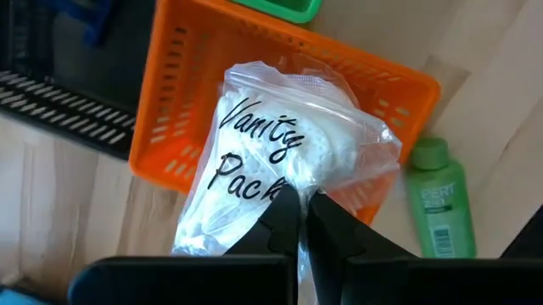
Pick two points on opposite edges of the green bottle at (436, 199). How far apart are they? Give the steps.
Real size ≈ 4.0 cm
Edges: (410, 203), (467, 195)
Apparent size = √((467 - 410)² + (203 - 195)²) = 58 px
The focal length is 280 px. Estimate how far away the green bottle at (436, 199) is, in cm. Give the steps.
Depth = focal length · real size / apparent size = 280 · 4.0 / 58 = 19.3 cm
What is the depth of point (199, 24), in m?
0.169
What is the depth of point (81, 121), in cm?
18.6
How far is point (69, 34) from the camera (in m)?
0.203
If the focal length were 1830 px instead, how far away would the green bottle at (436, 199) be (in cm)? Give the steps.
Depth = focal length · real size / apparent size = 1830 · 4.0 / 58 = 126.2 cm
